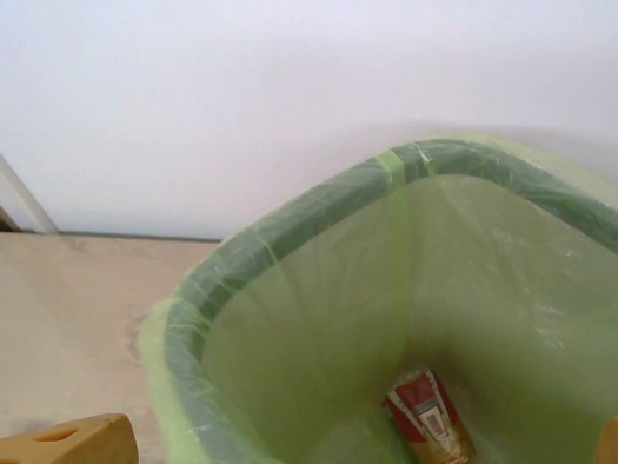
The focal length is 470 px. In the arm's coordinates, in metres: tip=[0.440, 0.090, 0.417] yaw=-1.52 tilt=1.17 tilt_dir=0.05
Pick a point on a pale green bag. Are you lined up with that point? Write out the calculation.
Pale green bag: at (343, 345)
Going straight down, the gripper lands: below the image
Error right in the image ≈ -0.023 m
Error up in the image ≈ 0.167 m
Image right, in the arm's axes = (cos(yaw), sin(yaw)) = (cos(-1.52), sin(-1.52)) = (0.051, -0.999)
Image up, in the arm's axes = (-sin(yaw), cos(yaw)) = (0.999, 0.051)
Move = error right * image right + error up * image up = -0.023 * (0.051, -0.999) + 0.167 * (0.999, 0.051) = (0.166, 0.031) m
New position = tip + move = (0.440, 0.090) + (0.166, 0.031) = (0.606, 0.121) m
Length of the move = sqrt(0.166^2 + 0.031^2) = 0.169 m
Lined up (within 0.02 m)? 0.169 >= 0.02, so no
